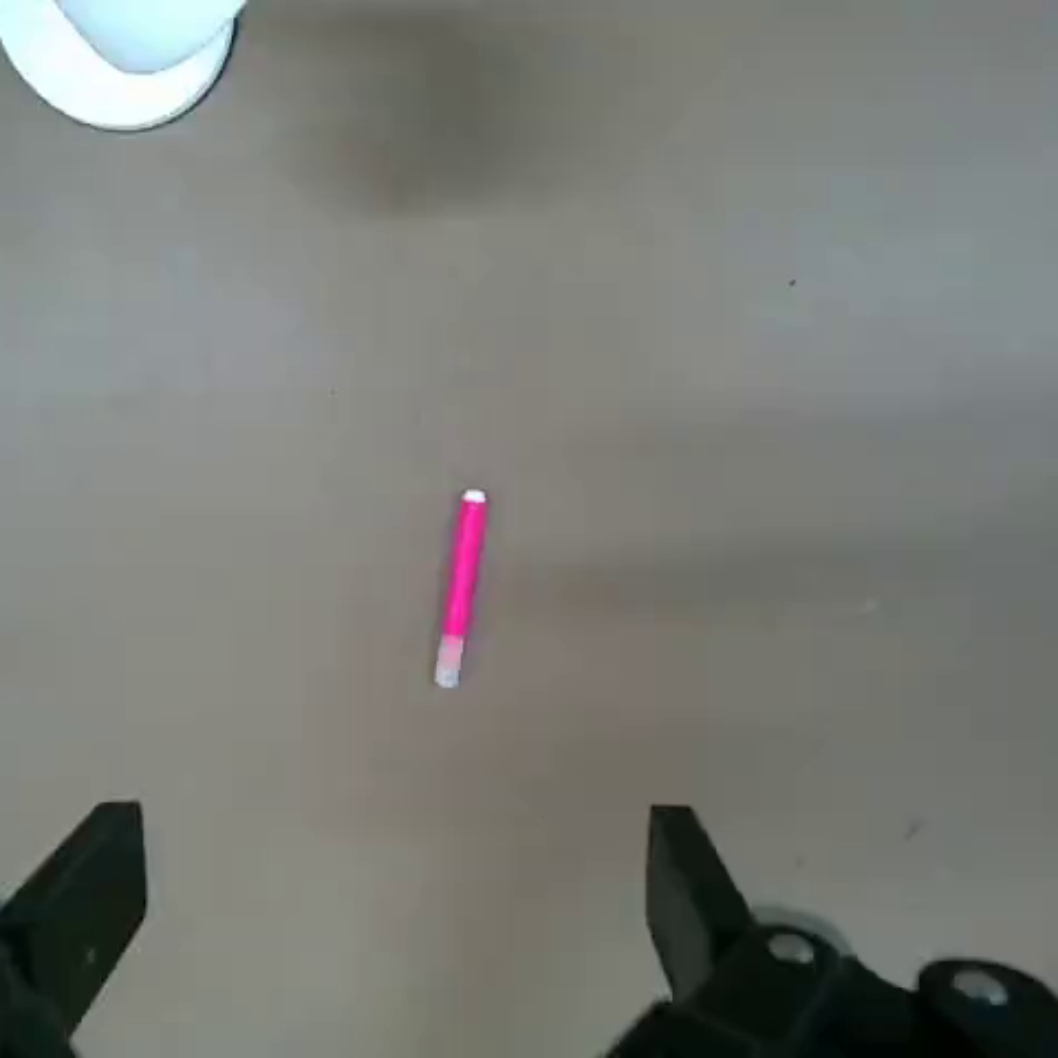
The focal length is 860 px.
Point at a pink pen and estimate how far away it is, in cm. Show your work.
Position in the image: (470, 538)
Opposite edges: (447, 685), (477, 489)
Span in the image = √((477 - 447)² + (685 - 489)²) = 198 px
Actual span ≈ 13.3 cm
Depth = focal length · actual span / span in the image = 860 · 13.3 / 198 = 57.8 cm
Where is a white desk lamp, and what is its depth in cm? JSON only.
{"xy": [117, 65], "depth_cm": 28.1}
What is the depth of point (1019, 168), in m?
0.531
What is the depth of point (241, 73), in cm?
51.2
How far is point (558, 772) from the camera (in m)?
0.596
